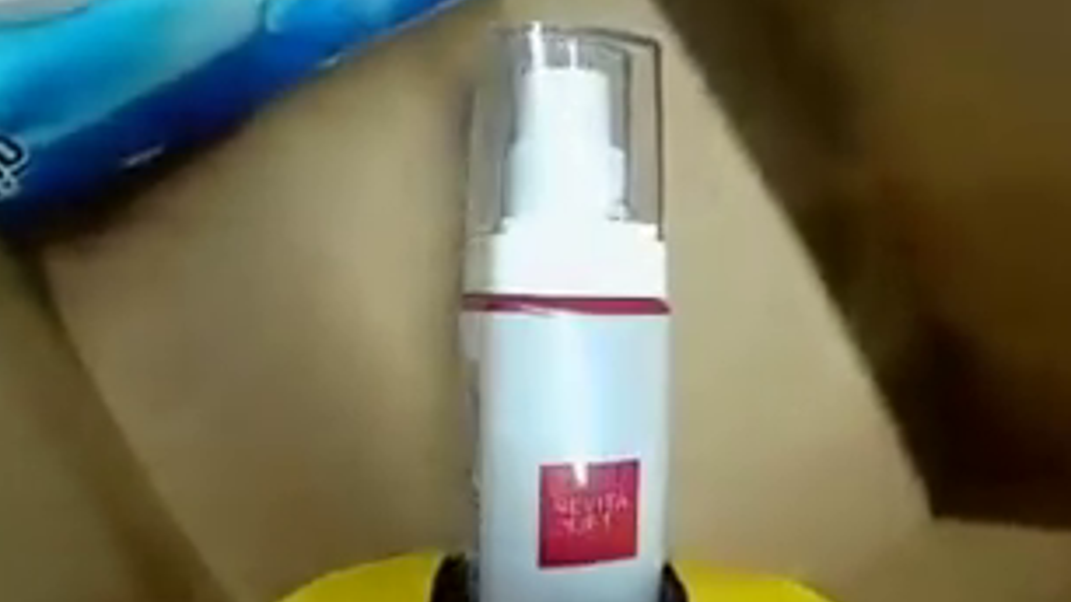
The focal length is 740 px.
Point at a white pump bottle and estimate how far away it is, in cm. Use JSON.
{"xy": [561, 428], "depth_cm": 9.5}
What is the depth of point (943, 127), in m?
0.104
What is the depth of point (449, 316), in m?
0.125
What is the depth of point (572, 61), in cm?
10.3
